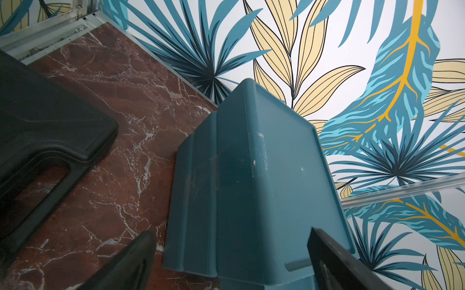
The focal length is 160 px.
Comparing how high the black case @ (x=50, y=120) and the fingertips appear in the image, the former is higher.
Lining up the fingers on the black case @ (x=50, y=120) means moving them 21.5 cm left and 2.5 cm up.
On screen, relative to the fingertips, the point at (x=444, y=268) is lower.
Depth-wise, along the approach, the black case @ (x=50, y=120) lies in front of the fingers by 12.1 cm.
